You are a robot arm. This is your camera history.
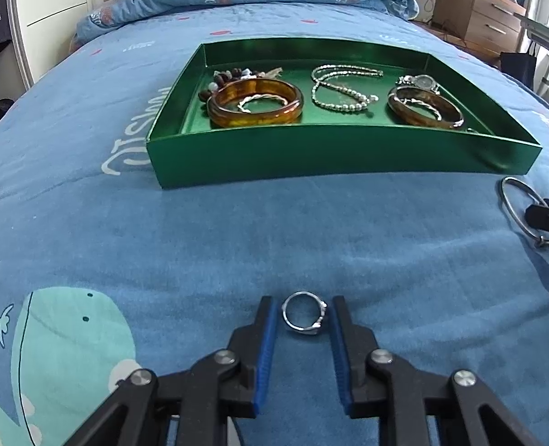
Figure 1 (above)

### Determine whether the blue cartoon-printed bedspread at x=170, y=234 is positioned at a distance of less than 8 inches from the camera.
yes

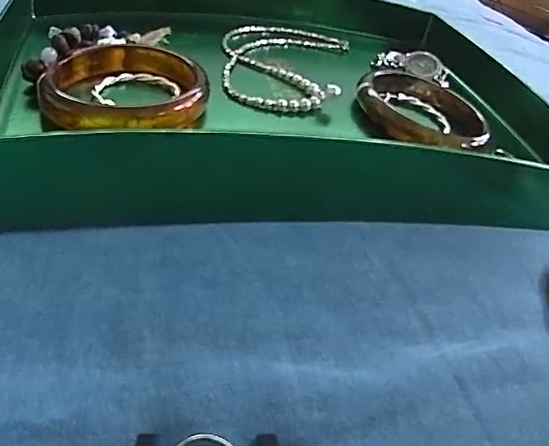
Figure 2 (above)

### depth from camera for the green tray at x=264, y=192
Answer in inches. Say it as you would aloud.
seven inches

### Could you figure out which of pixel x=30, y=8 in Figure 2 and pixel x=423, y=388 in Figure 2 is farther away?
pixel x=30, y=8 in Figure 2

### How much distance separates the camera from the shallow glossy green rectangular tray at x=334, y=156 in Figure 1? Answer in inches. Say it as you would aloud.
six inches

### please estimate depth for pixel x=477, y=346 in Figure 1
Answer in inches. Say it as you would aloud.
four inches

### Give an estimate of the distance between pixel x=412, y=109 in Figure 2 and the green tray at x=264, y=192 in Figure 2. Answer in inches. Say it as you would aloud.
six inches

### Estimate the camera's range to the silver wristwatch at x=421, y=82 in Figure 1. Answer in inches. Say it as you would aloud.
nine inches

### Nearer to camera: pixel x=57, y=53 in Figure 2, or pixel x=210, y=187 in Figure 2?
pixel x=210, y=187 in Figure 2

